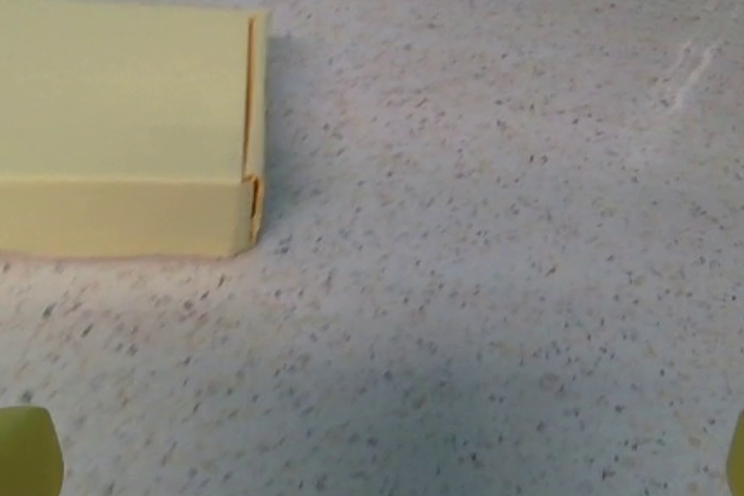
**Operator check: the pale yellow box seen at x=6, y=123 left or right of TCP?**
Left

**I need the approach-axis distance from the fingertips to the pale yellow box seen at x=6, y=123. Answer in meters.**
0.151 meters

